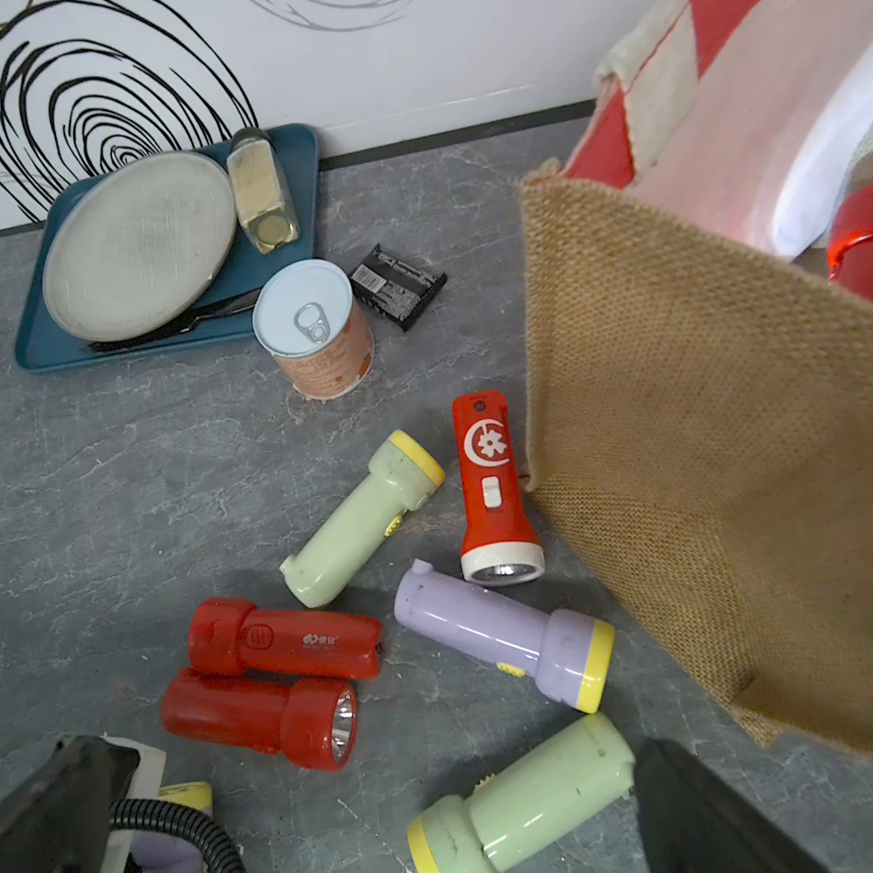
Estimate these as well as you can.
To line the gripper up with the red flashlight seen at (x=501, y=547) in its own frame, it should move 6.9 centimetres right and 9.0 centimetres down.
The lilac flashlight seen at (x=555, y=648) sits 21.7 centimetres from the gripper's fingertips.
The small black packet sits 38.1 centimetres from the gripper's fingertips.
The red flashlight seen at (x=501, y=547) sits 22.2 centimetres from the gripper's fingertips.
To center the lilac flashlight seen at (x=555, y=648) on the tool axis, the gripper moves 9.3 centimetres right and 12.3 centimetres down.
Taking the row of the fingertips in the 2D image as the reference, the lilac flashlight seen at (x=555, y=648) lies above it.
